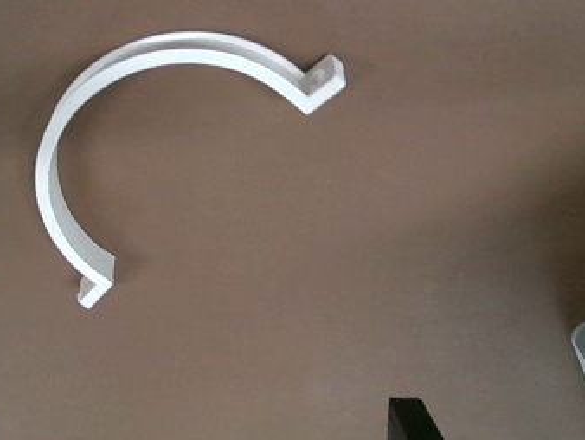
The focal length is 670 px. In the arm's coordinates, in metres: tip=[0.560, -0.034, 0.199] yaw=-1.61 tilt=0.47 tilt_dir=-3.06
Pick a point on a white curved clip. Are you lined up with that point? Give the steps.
White curved clip: pixel (312, 87)
Going straight down, the gripper lands at: (188, 70)
Error right in the picture ≈ 0.059 m
Error up in the picture ≈ -0.004 m
Picture right, in the arm's axes = (cos(yaw), sin(yaw)) = (cos(-1.61), sin(-1.61)) = (-0.039, -0.999)
Picture up, in the arm's axes = (-sin(yaw), cos(yaw)) = (0.999, -0.039)
Move = error right × picture right + error up × picture up = 0.059 × (-0.039, -0.999) + (-0.004) × (0.999, -0.039) = (-0.006, -0.059) m
Goal = tip + move = (0.560, -0.034) + (-0.006, -0.059) = (0.554, -0.093) m
Length of the move = √((-0.006)² + (-0.059)²) = 0.059 m
Lined up (within 0.02 m)? 0.059 ≥ 0.02, so no
